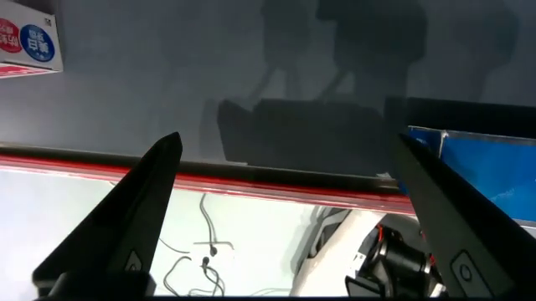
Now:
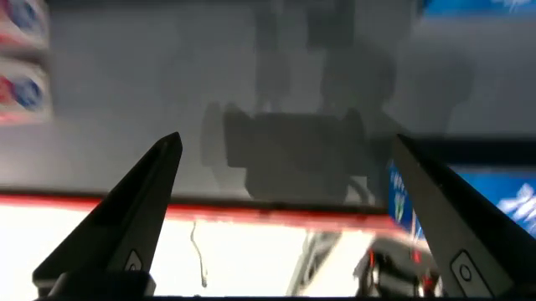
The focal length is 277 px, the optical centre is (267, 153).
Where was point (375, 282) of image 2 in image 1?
[382, 256]
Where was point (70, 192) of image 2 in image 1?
[74, 155]
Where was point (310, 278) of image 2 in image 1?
[317, 248]
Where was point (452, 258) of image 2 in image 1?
on the gripper
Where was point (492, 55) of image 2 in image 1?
out of view
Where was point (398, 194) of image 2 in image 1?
hidden
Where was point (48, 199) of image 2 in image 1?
[52, 161]
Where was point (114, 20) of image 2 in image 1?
out of view
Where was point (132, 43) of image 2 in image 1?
out of view
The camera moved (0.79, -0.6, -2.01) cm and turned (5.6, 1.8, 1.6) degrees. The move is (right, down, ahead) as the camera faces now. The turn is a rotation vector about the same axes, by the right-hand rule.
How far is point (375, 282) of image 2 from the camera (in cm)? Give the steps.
Same point in image 1: (382, 256)
Lens distortion: small
With the camera's turn undone = (382, 256) rotated by (-5.6, -1.8, -1.6) degrees = (380, 283)
Parallax in x = 380 - 375 = 5 px, too small to triangulate
Estimated depth ≈ 89.8 cm
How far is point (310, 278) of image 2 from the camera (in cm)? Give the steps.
Same point in image 1: (317, 248)
Lens distortion: small
With the camera's turn undone = (317, 248) rotated by (-5.6, -1.8, -1.6) degrees = (313, 277)
Parallax in x = 313 - 310 = 3 px, too small to triangulate
Estimated depth ≈ 95.3 cm
